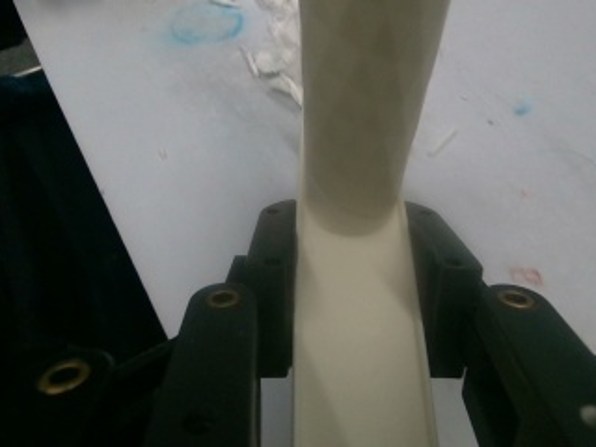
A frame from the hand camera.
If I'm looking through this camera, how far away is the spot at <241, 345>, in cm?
6.1 centimetres

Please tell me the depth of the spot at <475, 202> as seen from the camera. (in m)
0.204 metres

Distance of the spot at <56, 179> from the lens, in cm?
27.4 centimetres

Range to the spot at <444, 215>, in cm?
20.1 centimetres

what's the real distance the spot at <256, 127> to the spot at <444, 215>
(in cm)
11.3 centimetres

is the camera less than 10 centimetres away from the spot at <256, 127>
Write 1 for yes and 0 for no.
0

